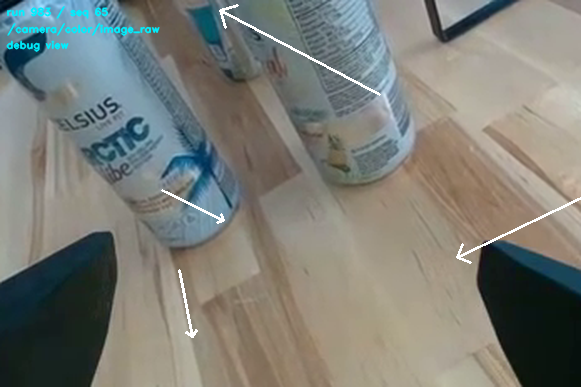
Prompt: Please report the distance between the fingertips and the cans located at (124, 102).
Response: ~6.2 inches.

